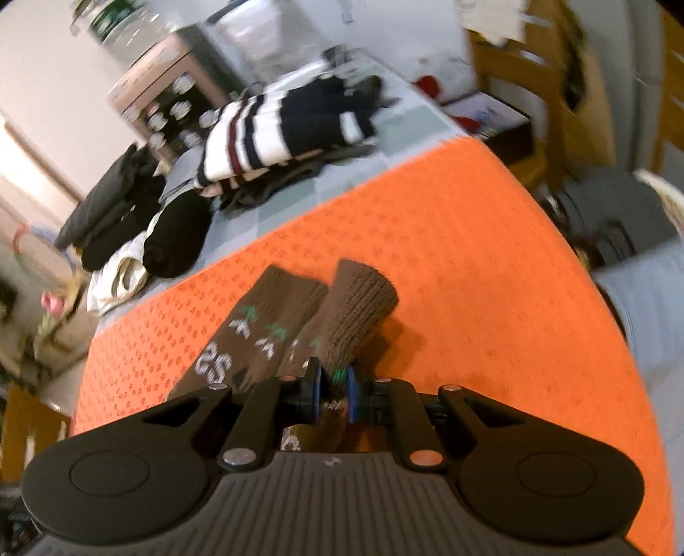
Seen from the camera, of the surface at (x=520, y=223) and the surface at (x=85, y=187) the further one is the surface at (x=85, y=187).
From the surface at (x=85, y=187) to the surface at (x=97, y=299) it is 83.5 centimeters.
In camera coordinates, the surface at (x=451, y=125) has a depth of 34.8 centimeters.
Going straight from the surface at (x=520, y=223) to the surface at (x=172, y=371) covers 41.4 centimeters.
Looking through the camera, the surface at (x=309, y=160) is about 41.7 centimeters away.
Seen from the camera, the surface at (x=172, y=371) lies at a depth of 35.3 centimeters.
